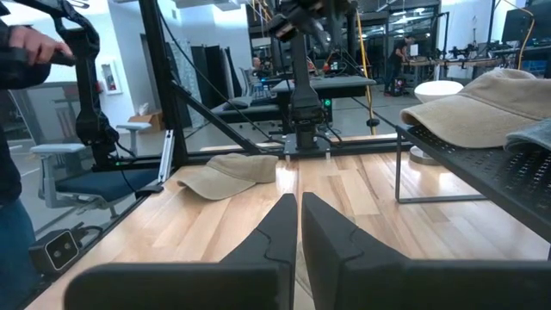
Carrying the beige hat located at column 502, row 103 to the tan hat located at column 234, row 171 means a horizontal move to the left in the frame.
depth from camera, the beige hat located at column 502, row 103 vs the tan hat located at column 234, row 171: closer
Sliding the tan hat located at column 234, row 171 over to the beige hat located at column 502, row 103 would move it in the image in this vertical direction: up.
